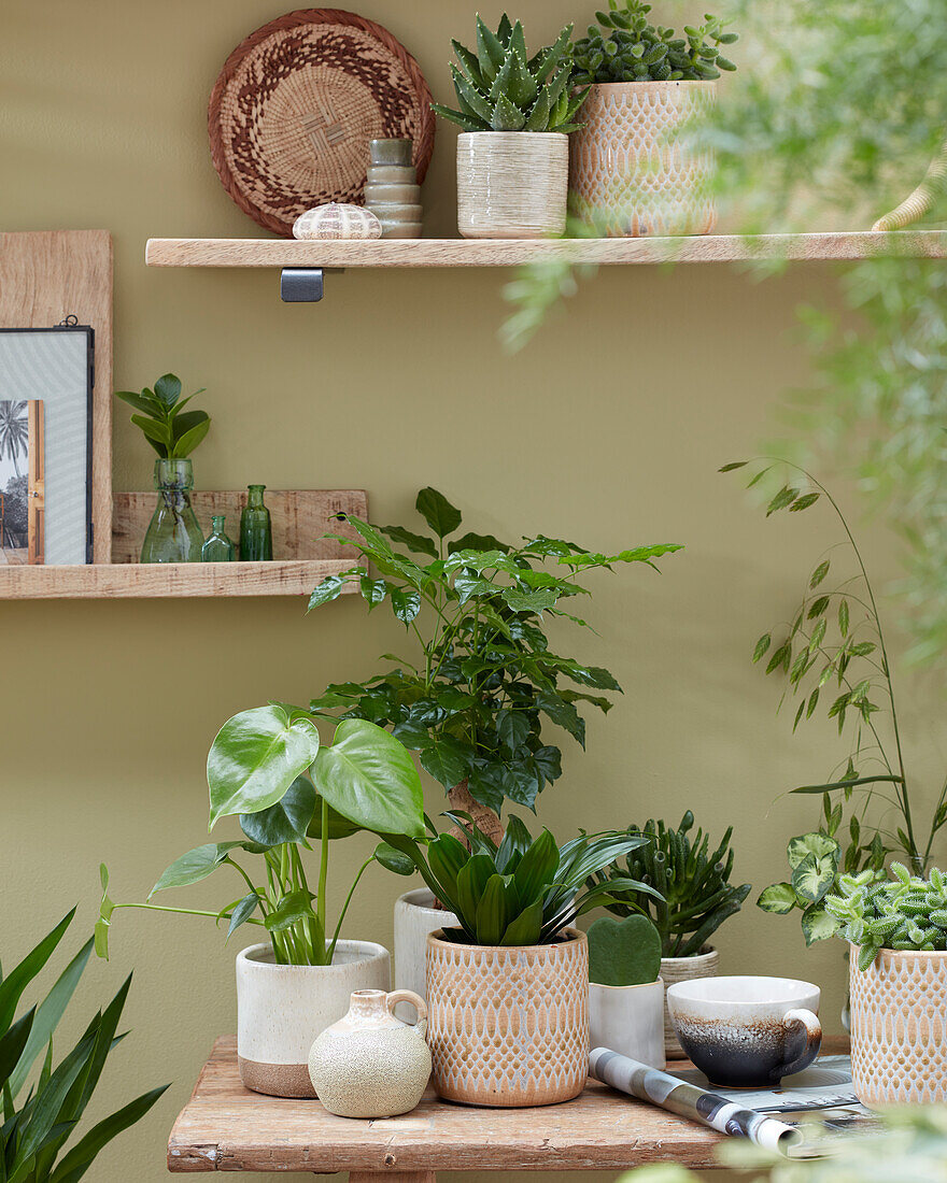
<question>I'm wondering whether the patterned terracotta pot seen at (508, 1021) is less wide than 0.2 metres. Return JSON.</question>
<answer>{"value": true}</answer>
<question>Looking at the picture, what's the actual width of the woven basket plate (m)? Roughly is fine. Return JSON.</question>
<answer>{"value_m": 0.2}</answer>
<question>Across, is the white ceramic cup bigger than 0.18 metres? Return JSON.</question>
<answer>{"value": false}</answer>
<question>How far away from the viewer does the woven basket plate sit (m)? Roughly is fine. Return JSON.</question>
<answer>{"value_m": 1.9}</answer>
